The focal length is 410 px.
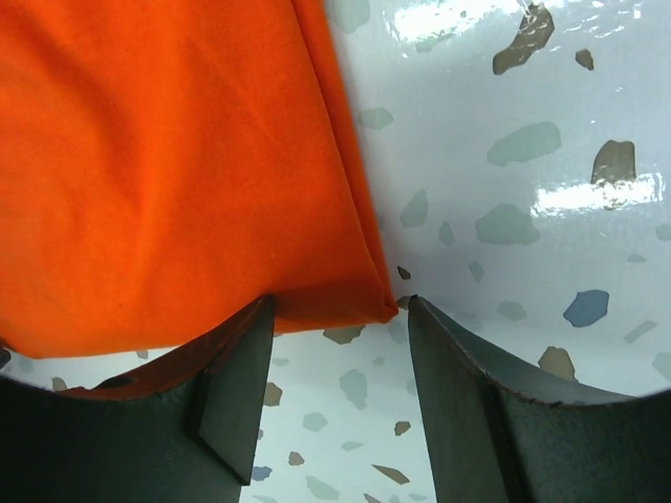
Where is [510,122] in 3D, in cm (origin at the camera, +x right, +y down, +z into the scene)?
(5.0, -4.1, 12.3)

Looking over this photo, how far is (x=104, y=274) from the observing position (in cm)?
16.9

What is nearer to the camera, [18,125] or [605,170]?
[605,170]

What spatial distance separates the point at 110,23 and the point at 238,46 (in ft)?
0.152

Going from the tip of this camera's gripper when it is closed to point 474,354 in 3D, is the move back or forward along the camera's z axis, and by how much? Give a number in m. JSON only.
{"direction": "back", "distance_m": 0.059}

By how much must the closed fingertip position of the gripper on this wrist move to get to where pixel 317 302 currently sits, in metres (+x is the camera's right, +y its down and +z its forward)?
(-0.009, -0.001, 0.005)

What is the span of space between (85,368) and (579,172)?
0.852 ft

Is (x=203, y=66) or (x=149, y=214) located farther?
(x=149, y=214)

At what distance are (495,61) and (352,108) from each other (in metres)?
0.045

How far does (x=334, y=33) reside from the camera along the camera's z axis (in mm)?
127

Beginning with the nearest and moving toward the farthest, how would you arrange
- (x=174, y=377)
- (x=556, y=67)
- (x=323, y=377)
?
(x=174, y=377), (x=556, y=67), (x=323, y=377)

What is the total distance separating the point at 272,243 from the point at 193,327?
5.3 centimetres

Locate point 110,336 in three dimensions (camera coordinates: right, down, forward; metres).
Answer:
(-0.105, 0.035, 0.183)

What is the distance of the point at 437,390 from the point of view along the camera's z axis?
0.342 ft

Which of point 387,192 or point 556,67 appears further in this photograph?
point 387,192

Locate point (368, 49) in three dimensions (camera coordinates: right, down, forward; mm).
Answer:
(8, -64, 126)

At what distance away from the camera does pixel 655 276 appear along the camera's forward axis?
0.422 feet

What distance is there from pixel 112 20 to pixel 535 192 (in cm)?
14.6

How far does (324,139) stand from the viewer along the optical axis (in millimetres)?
132

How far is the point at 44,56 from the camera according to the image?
13.9 centimetres

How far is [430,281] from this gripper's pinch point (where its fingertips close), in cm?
3.4

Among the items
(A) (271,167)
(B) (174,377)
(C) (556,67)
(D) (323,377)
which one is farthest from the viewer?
(D) (323,377)

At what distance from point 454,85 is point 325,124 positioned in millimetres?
41

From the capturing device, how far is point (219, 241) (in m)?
0.150

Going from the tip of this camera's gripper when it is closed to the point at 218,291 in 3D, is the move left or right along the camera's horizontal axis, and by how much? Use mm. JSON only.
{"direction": "left", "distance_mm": 47}

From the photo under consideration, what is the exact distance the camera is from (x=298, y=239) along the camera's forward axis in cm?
14.4

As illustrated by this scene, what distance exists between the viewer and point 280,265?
149 millimetres
